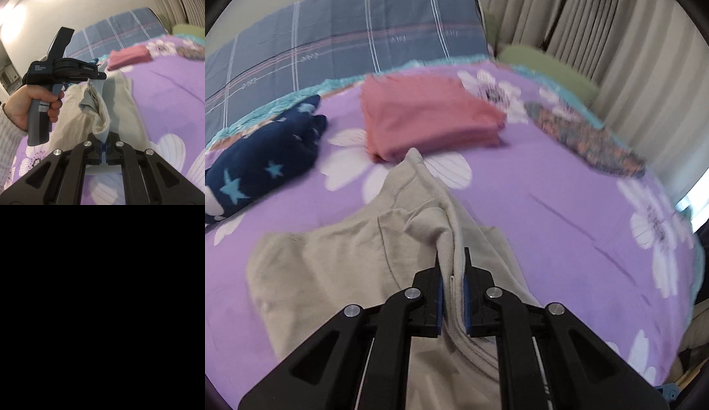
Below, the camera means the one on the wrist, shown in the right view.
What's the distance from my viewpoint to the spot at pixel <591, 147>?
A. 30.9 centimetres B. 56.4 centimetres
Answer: A.
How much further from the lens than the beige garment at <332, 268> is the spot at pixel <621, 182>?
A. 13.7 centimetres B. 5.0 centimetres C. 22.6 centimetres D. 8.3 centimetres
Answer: A.
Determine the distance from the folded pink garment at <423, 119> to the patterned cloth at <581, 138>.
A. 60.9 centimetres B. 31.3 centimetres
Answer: B.
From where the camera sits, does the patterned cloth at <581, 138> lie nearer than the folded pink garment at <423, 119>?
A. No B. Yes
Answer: A.
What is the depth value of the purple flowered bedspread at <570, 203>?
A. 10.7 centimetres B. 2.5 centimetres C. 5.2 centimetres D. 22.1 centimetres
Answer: D.
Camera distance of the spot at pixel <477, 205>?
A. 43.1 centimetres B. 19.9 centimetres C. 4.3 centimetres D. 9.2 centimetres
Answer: B.
